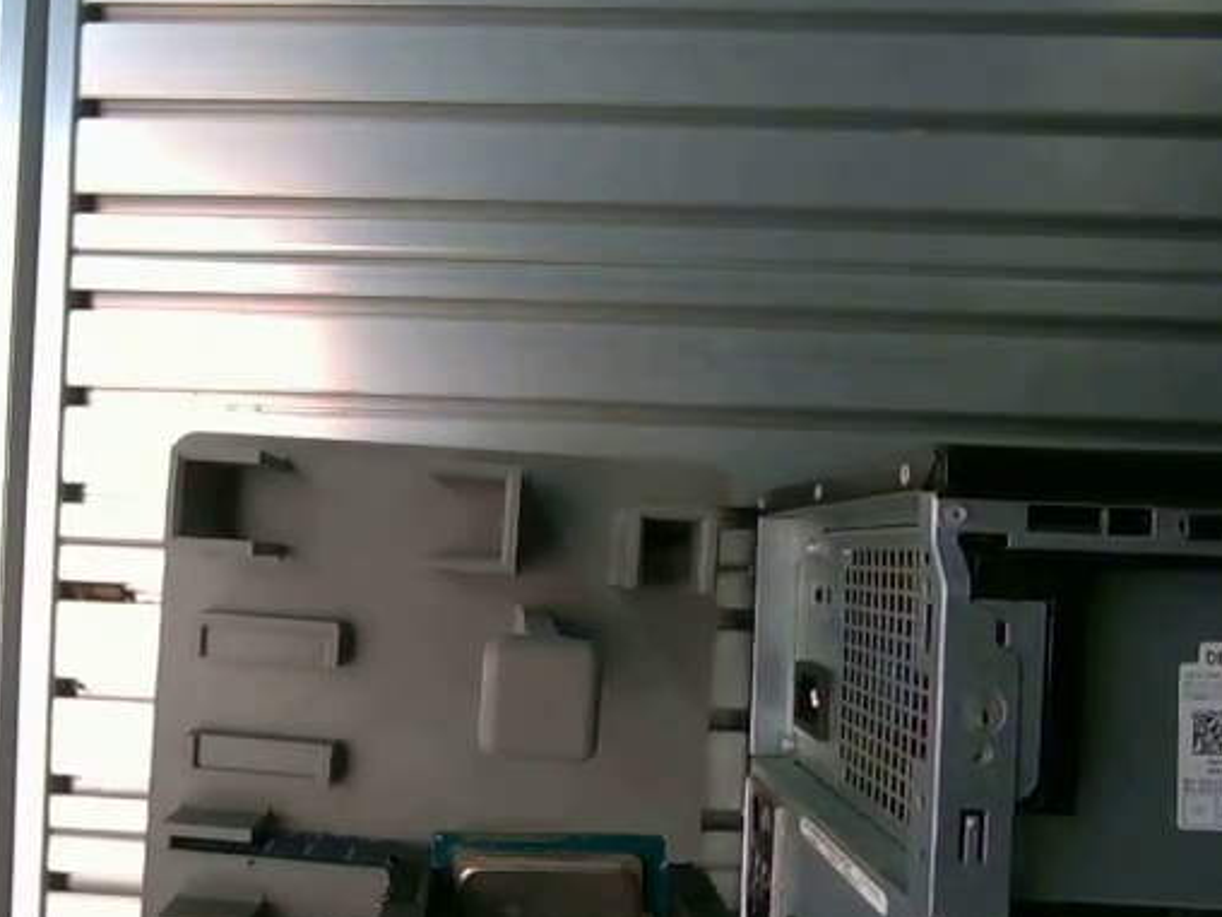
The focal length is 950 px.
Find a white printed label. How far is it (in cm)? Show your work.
Location: (1215, 761)
Endpoints: (1215, 643), (1215, 829)
Size in pixels = 829 - 643 = 186 px
Real size ~ 4.2 cm
Distance = focal length * real size / size in pixels = 950 * 4.2 / 186 = 21.5 cm
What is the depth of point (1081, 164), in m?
0.370
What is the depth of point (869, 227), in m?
0.375
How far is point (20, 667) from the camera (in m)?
0.392
